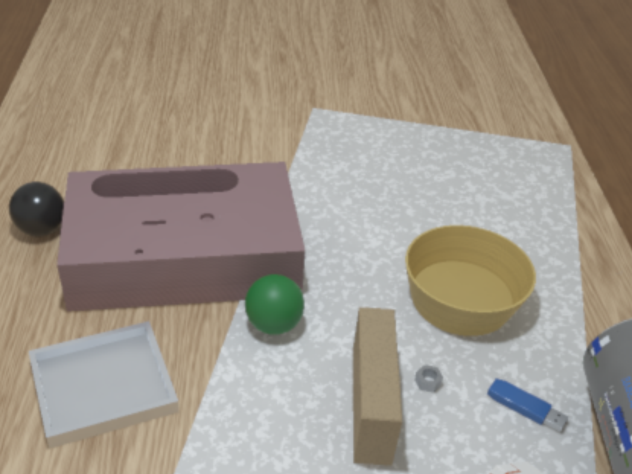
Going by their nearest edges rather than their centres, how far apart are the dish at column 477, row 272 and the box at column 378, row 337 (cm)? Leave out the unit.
3.8
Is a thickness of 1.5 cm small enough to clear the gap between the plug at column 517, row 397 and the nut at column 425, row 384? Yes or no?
yes
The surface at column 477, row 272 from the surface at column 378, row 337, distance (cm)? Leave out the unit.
14.9
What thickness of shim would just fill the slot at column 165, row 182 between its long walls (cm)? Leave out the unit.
3.1
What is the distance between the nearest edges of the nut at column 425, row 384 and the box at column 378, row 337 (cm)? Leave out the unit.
1.8
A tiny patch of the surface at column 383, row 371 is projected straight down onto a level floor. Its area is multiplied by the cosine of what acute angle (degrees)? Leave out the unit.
0
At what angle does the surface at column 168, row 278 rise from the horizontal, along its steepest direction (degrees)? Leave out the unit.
90
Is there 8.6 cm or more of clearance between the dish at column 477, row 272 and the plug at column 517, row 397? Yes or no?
no
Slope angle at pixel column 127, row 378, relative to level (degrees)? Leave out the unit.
0
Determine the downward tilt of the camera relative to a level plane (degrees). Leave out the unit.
40
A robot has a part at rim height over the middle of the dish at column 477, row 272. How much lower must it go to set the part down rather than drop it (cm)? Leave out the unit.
2.9
